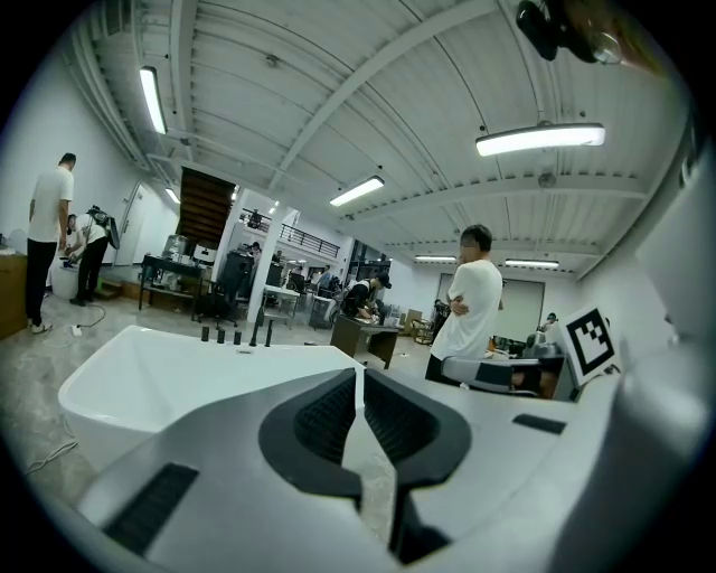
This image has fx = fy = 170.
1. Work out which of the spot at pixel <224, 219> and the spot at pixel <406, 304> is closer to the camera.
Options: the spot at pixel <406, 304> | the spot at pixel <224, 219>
the spot at pixel <224, 219>
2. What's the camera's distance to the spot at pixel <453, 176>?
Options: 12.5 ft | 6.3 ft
6.3 ft
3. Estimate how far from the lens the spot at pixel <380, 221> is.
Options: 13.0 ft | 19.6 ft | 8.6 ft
13.0 ft
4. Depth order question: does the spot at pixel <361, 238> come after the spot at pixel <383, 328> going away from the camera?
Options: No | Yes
Yes
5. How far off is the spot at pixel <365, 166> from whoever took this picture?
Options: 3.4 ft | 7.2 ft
7.2 ft
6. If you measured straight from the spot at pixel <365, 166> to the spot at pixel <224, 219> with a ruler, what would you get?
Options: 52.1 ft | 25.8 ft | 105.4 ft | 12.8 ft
12.8 ft
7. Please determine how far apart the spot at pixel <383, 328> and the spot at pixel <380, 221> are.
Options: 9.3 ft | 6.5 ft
9.3 ft
